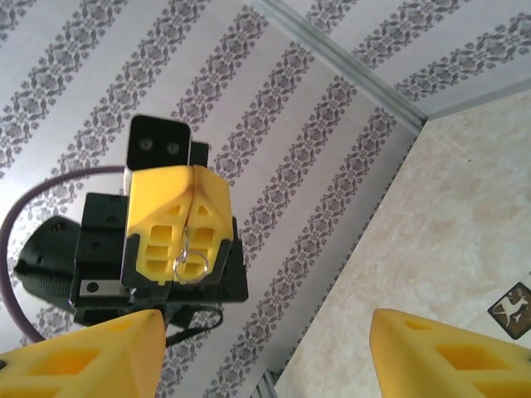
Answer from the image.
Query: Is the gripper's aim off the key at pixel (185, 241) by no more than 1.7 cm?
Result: No.
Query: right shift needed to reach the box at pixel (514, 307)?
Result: Yes.
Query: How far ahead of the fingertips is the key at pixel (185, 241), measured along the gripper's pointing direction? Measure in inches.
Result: It's 2.5 in.
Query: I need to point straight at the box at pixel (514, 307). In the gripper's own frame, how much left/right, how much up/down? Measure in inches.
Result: It's 8.5 in to the right and 5.1 in down in the gripper's frame.
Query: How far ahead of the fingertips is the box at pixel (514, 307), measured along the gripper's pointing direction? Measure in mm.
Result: 142 mm ahead.
